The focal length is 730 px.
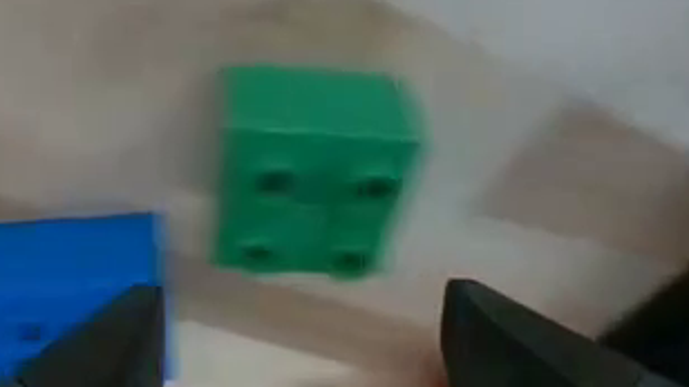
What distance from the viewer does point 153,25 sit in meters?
0.12

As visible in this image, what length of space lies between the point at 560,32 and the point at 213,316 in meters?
0.09

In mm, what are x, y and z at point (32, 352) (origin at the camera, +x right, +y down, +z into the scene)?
(-62, 32, 136)

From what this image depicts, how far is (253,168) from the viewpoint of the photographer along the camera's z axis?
0.373 ft

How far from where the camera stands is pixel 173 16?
11.6 cm

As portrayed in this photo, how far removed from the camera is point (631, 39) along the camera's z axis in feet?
0.44

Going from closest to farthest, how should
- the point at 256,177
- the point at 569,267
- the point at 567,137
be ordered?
1. the point at 256,177
2. the point at 567,137
3. the point at 569,267

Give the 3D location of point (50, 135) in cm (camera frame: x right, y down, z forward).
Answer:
(-5.4, -1.1, 12.7)

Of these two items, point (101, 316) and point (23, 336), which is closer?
point (101, 316)

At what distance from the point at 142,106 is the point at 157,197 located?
0.072 ft

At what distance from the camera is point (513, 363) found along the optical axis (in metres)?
0.09

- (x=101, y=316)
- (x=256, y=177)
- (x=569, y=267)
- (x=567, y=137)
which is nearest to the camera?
(x=101, y=316)

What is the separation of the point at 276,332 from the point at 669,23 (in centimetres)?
10.2

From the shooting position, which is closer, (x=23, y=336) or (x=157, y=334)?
(x=157, y=334)

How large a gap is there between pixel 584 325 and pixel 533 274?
0.084 feet

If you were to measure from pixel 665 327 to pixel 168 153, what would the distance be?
121 mm

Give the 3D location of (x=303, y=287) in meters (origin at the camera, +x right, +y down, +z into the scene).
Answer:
(-0.010, 0.021, 0.163)

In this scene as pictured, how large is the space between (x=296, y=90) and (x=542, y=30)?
0.04m

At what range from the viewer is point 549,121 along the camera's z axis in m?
0.14

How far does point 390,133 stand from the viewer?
0.379 feet

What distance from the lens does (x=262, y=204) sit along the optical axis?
0.389ft

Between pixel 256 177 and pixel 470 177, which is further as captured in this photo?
pixel 470 177

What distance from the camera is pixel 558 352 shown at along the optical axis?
84 mm
